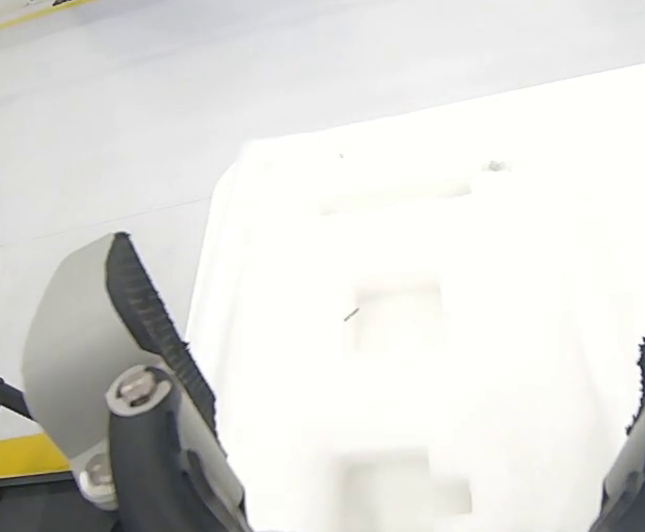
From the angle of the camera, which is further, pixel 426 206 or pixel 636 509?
pixel 426 206

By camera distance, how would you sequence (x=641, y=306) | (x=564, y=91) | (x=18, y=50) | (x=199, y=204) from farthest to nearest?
(x=18, y=50)
(x=199, y=204)
(x=564, y=91)
(x=641, y=306)

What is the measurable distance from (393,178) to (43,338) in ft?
0.780

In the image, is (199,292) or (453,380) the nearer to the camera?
(453,380)

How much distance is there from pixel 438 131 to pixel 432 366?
0.522 ft

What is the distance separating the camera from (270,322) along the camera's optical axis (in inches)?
10.02

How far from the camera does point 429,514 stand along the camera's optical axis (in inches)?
7.31

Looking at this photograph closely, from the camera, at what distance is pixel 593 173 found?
0.982ft

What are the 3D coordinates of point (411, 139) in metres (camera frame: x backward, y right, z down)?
(-0.311, 0.056, -0.080)

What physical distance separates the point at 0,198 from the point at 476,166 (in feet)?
6.283

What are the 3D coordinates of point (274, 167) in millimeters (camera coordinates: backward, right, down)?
(-330, -30, -63)

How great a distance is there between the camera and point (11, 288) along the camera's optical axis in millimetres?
1504

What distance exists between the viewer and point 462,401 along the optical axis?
0.203 meters

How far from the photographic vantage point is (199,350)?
25.0 centimetres

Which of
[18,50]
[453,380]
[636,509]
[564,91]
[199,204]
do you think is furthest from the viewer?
[18,50]

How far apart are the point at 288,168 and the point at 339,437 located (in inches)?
7.09

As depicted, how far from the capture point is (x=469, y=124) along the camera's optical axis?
11.86 inches

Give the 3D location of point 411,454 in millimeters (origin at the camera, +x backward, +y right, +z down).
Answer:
(-199, 36, 76)

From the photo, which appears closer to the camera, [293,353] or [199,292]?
[293,353]

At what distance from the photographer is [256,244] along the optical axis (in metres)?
0.292

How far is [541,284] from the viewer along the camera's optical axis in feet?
0.716

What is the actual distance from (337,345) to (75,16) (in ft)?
9.831

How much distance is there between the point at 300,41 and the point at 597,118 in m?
1.717
